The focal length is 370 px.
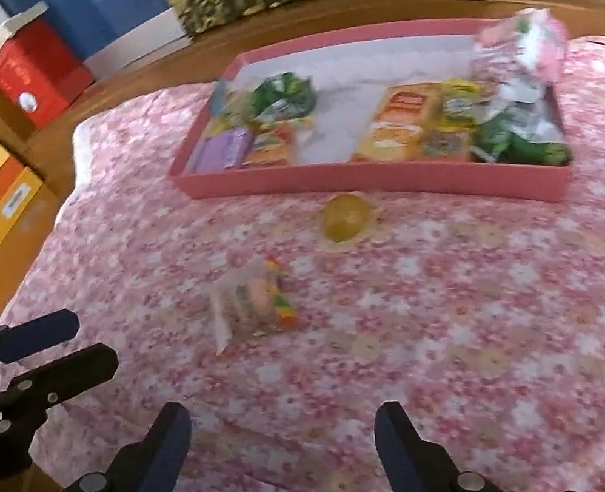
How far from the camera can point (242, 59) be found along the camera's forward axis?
0.355 meters

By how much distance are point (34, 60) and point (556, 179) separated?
721 millimetres

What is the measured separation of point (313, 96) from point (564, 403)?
0.863 feet

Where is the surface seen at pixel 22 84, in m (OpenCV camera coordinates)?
(-0.493, -0.325, 0.490)

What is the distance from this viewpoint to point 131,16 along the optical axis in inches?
19.12

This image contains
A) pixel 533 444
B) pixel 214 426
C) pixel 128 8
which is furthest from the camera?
pixel 128 8

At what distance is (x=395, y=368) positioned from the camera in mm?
154

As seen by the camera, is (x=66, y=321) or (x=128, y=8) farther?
(x=128, y=8)

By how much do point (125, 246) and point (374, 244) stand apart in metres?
0.209

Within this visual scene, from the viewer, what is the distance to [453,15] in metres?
0.266

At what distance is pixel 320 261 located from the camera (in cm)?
20.8

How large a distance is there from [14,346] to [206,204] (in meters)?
0.174

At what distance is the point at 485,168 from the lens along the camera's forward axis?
0.177 meters

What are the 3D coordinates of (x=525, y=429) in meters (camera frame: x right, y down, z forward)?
(0.092, 0.068, 0.117)

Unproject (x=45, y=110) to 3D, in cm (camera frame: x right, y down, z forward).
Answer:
(-46.5, -27.7, 54.3)

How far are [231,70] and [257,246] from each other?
21.9 cm

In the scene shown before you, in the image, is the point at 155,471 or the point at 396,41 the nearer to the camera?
the point at 155,471

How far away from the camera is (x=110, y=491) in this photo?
6.0 centimetres

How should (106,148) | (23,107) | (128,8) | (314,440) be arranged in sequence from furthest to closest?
(23,107) > (128,8) > (106,148) > (314,440)

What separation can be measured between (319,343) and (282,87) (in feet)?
0.642

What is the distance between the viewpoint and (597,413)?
0.106 metres

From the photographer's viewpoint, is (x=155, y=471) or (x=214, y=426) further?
(x=214, y=426)

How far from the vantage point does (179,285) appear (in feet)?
0.783
